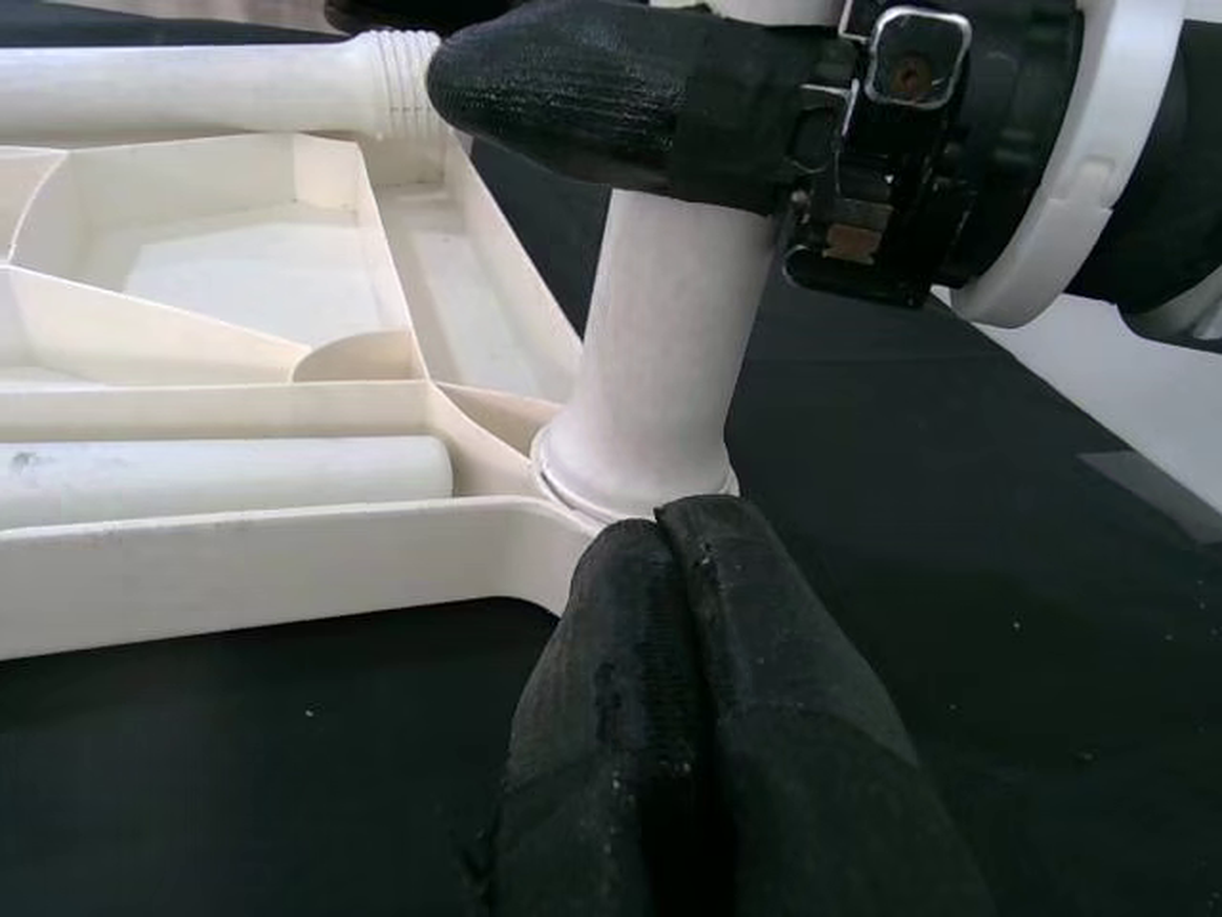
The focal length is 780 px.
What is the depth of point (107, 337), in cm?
22.2
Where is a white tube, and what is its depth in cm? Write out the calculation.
Location: (363, 85)
Opposite edges: (221, 46), (221, 130)
Apparent size = 130 - 46 = 84 px
Physical size ≈ 3.5 cm
Distance = focal length × physical size / apparent size = 780 × 3.5 / 84 = 32.5 cm
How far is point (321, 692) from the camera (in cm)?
17.9
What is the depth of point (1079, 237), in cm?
11.4
